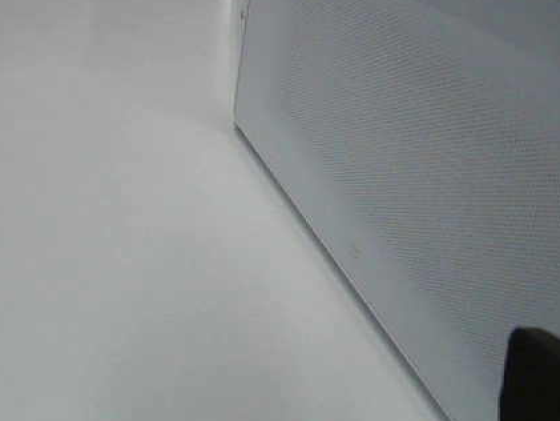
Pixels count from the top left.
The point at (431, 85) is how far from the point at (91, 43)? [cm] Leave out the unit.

36.7

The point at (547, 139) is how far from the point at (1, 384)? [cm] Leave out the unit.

30.5

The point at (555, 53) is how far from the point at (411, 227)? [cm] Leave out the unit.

13.2

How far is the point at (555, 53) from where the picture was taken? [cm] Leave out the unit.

25.9

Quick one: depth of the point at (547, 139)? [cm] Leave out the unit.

27.3

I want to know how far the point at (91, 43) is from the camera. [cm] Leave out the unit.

58.3

